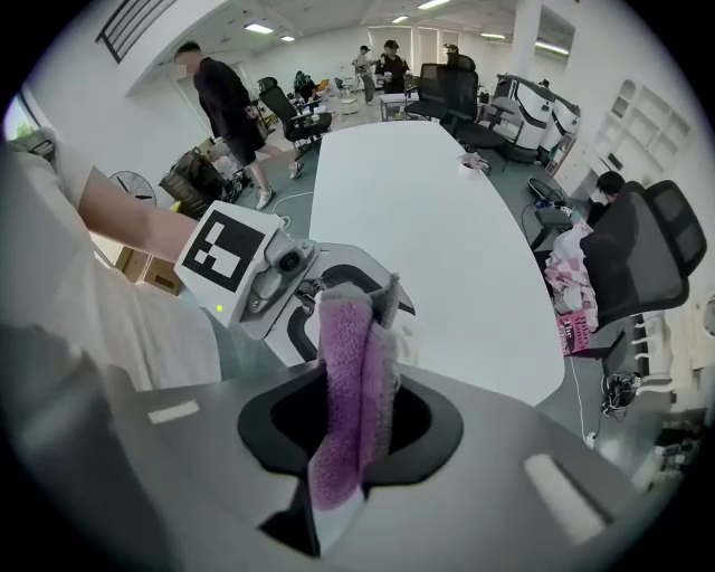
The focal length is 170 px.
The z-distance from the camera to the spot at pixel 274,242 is 12.3 cm.
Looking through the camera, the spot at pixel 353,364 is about 7.4 cm away.
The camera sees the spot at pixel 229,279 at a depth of 10.8 cm.
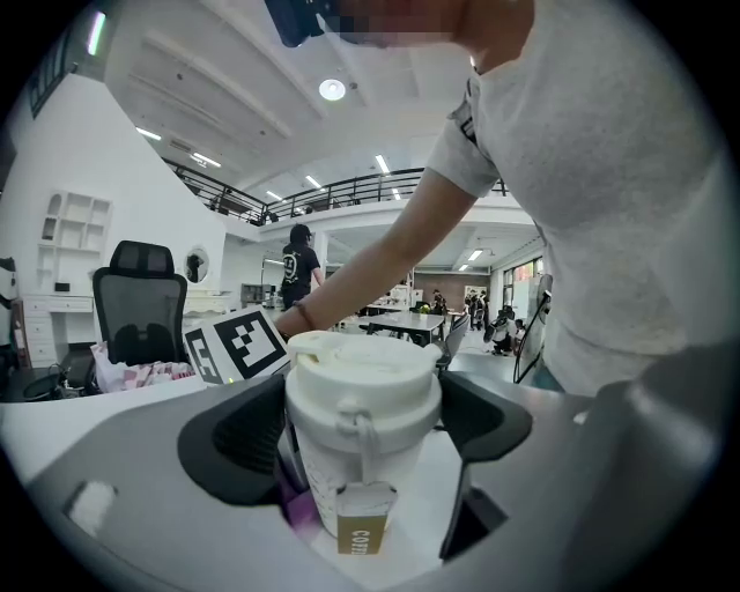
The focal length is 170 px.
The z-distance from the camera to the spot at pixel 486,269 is 567.5 cm.
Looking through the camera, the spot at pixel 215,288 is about 257.8 cm away.
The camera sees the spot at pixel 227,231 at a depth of 382.4 cm.
